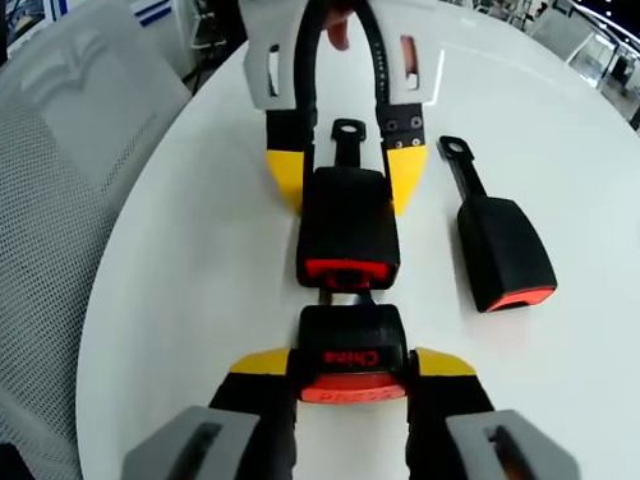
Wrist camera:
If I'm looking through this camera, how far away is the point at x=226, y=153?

Roughly 20.7cm.

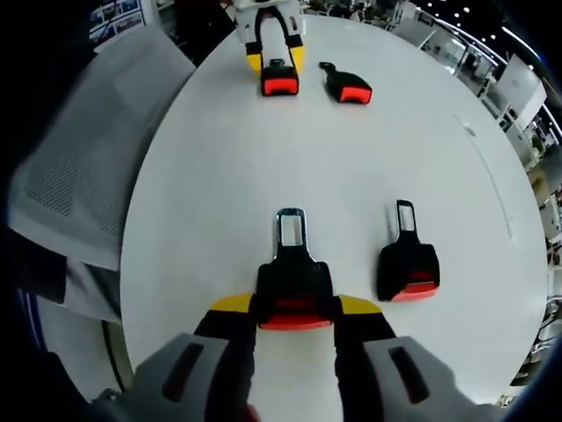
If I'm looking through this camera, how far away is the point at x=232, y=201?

Roughly 16.0cm.

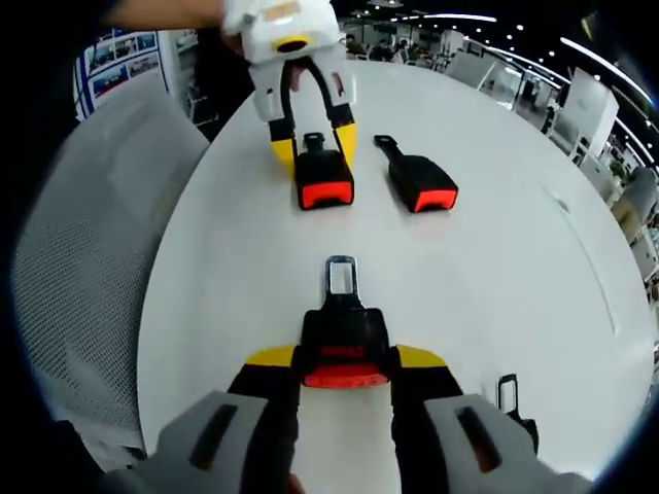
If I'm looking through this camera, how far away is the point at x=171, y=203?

Roughly 23.0cm.

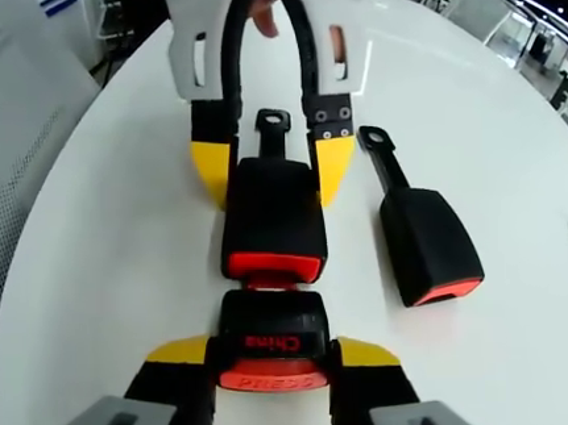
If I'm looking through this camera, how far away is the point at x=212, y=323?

Roughly 13.1cm.

